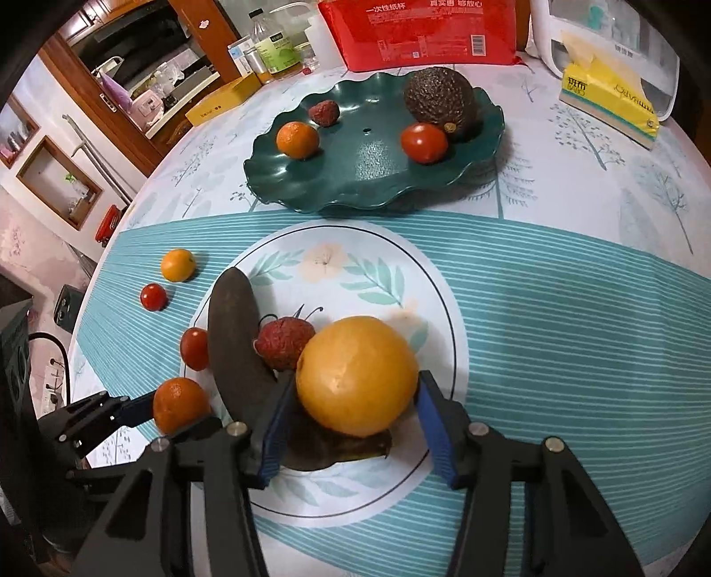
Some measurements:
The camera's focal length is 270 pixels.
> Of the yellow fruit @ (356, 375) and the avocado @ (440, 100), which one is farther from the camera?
the avocado
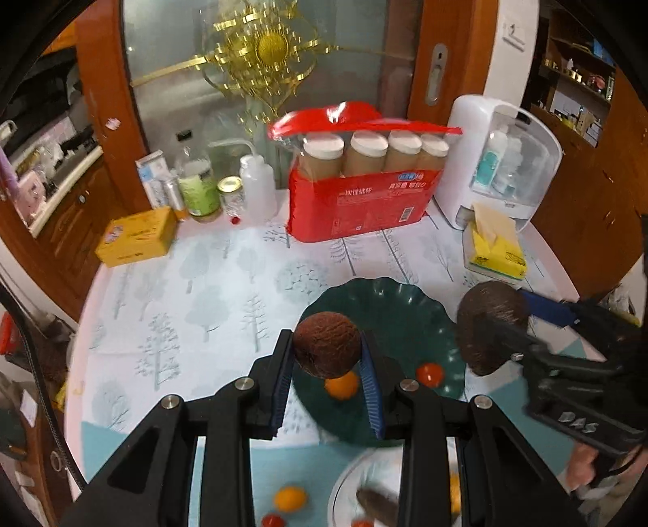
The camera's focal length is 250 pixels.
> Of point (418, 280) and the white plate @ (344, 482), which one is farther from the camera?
point (418, 280)
